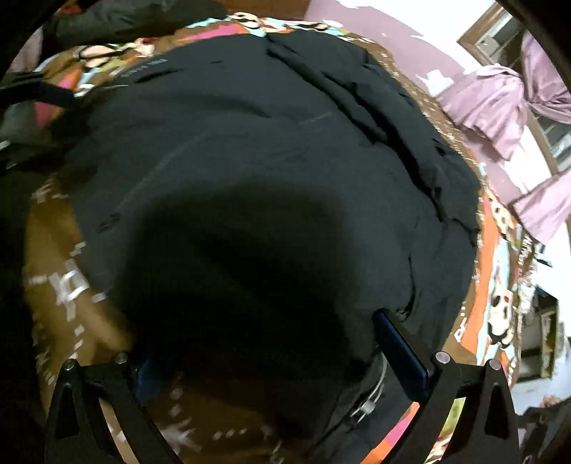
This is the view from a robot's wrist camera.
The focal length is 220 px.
Question: Please tell me whether pixel <146, 287> or pixel <338, 83> is farther from the camera.
Answer: pixel <338, 83>

Question: Pixel <410, 179> vs pixel <453, 299>: is the first one nearer the camera? Yes or no?
Answer: No.

Question: How far does pixel <277, 61> lie from the point of view of this shot in centimetres? Leave out the unit.
Answer: 20.8

Question: distance from camera to pixel <122, 107> in centimetres? Leave out the unit.
Answer: 10.3

Question: Estimate how far from the lens pixel <465, 276> is. (in centimetres) Leave out the unit.
Answer: 19.6

